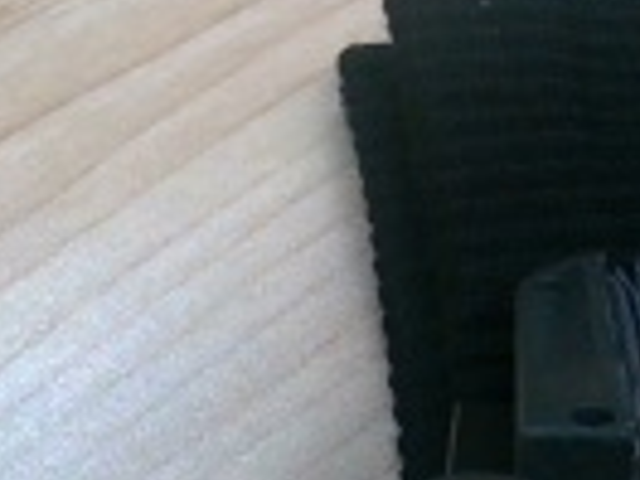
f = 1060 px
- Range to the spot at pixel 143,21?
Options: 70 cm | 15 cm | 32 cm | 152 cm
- 15 cm
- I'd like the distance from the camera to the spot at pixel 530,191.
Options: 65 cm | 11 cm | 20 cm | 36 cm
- 11 cm
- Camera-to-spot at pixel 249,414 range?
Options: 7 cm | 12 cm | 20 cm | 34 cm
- 12 cm
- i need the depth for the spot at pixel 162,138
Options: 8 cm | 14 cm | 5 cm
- 14 cm
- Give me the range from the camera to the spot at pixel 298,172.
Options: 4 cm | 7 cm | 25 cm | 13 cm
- 13 cm
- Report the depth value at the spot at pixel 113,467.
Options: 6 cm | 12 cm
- 12 cm
